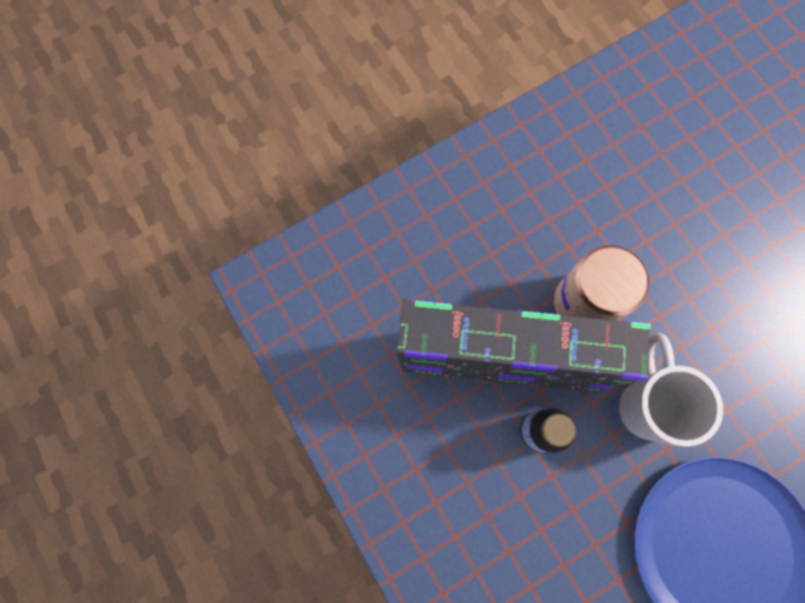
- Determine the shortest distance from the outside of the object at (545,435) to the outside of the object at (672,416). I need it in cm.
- 6.6 centimeters
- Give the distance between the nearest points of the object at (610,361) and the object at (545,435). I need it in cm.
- 2.8 centimeters
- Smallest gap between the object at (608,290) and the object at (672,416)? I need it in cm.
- 3.6 centimeters
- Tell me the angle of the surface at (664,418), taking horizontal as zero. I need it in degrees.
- 1 degree
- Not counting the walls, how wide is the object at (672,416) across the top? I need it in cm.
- 6.9 centimeters
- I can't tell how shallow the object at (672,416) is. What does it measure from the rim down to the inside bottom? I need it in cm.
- 8.7 centimeters
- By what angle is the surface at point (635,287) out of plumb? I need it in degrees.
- 90 degrees
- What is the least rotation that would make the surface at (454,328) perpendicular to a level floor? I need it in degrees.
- 90 degrees
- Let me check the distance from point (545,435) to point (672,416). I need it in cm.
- 19.1 centimeters
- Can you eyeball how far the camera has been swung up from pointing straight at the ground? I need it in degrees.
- 13 degrees
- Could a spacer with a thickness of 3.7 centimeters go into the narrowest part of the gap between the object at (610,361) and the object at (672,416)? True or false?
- False
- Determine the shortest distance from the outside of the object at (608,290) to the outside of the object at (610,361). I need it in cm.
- 1.8 centimeters
